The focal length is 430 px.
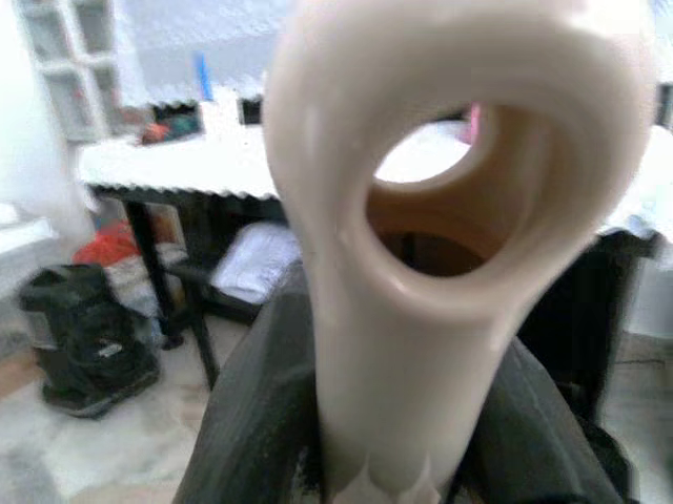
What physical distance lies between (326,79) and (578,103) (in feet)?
0.10

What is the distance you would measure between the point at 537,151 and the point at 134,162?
3.833 feet

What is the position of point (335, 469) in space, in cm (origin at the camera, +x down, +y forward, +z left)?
(3.2, 6.2, 0.1)

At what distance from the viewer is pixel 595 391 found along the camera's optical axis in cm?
85.4

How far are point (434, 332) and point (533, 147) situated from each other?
1.23 inches

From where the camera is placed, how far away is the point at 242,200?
0.95m

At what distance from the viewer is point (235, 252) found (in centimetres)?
96.2

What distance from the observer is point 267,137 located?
0.06 meters

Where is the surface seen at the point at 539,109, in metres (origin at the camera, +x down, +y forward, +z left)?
(-0.018, 0.054, -0.025)

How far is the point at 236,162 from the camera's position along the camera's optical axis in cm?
91.7

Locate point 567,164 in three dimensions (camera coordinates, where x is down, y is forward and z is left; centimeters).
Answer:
(-1.2, 5.8, -3.1)

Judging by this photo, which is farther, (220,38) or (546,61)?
(220,38)

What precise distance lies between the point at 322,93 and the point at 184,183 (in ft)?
3.39

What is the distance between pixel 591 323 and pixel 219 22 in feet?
3.73

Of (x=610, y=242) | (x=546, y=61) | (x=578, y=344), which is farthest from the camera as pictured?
(x=578, y=344)

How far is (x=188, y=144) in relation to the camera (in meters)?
1.03

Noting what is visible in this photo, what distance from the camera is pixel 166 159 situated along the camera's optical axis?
101.2 centimetres

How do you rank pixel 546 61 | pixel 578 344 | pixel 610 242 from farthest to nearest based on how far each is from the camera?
pixel 578 344
pixel 610 242
pixel 546 61

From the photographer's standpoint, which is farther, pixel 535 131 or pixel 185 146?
pixel 185 146

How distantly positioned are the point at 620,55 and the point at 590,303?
918 mm

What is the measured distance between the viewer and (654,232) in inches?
23.05

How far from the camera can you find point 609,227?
24.45 inches

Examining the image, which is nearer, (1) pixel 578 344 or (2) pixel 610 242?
(2) pixel 610 242
